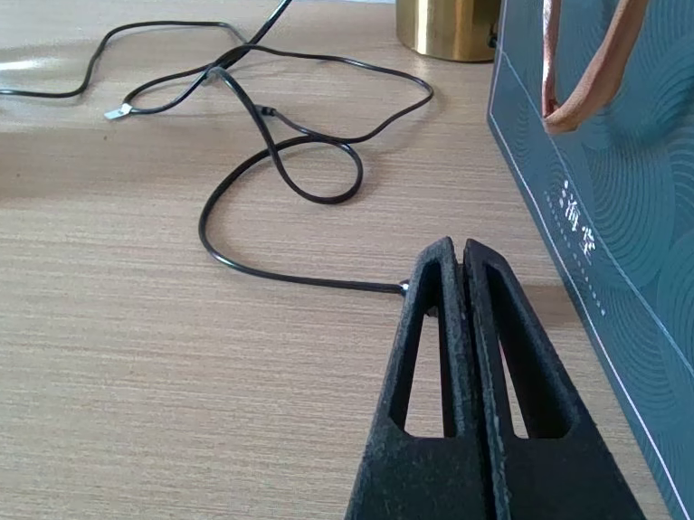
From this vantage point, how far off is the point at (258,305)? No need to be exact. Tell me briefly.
From the viewpoint of this photo, the point at (258,305) is 31 centimetres away.
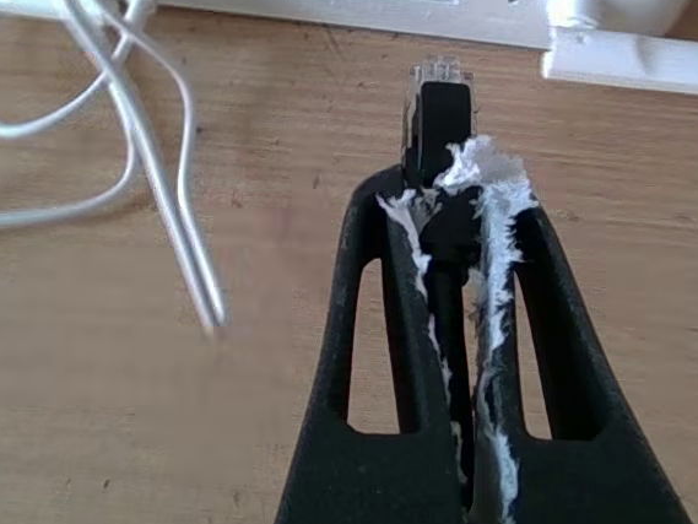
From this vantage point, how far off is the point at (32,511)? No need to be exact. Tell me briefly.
From the viewpoint of this photo, the point at (32,511) is 18 centimetres away.
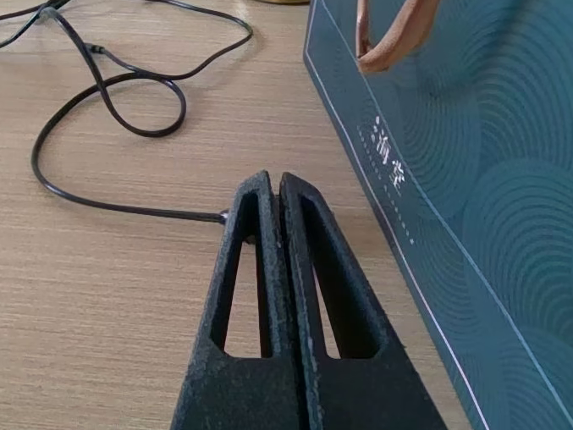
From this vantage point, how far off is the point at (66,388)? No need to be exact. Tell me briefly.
From the viewpoint of this photo, the point at (66,388) is 23 centimetres away.
